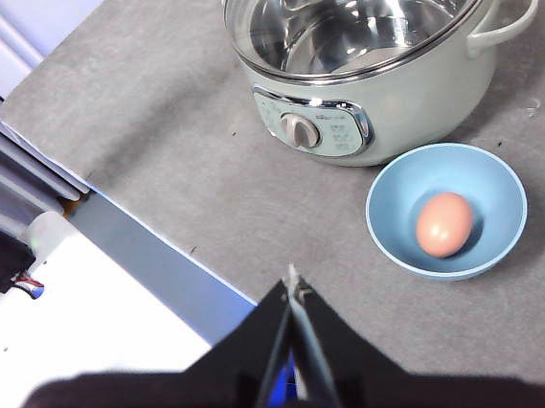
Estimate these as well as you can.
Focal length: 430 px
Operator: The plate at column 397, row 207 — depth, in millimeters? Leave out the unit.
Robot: 380
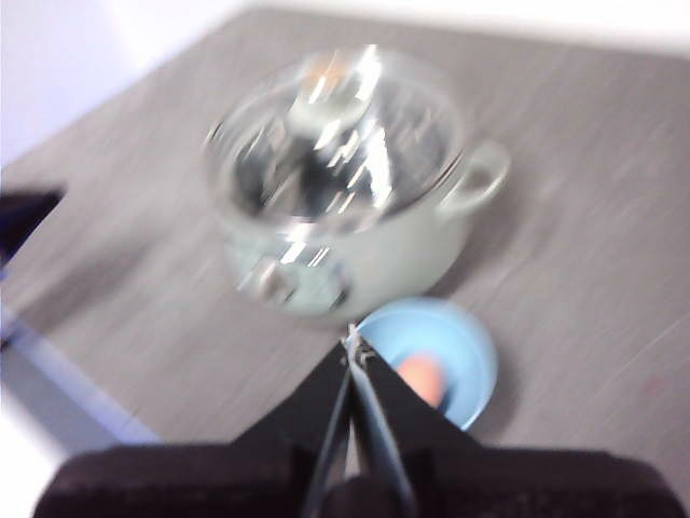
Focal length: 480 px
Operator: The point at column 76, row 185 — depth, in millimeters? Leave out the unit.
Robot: 700
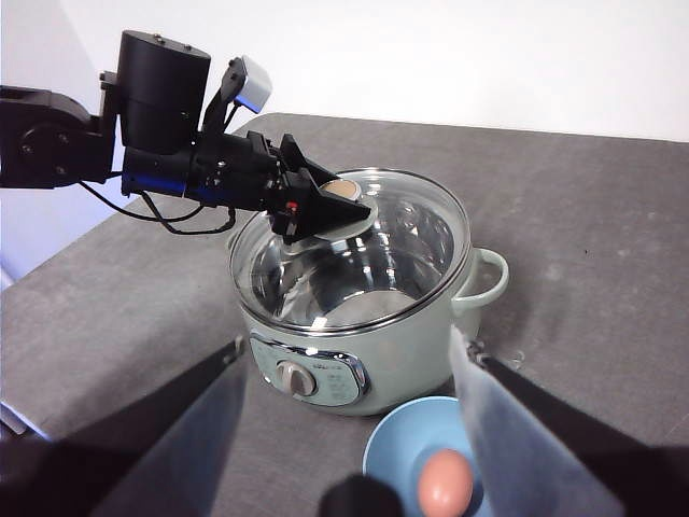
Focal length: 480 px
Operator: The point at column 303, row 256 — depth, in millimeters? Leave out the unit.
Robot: 532
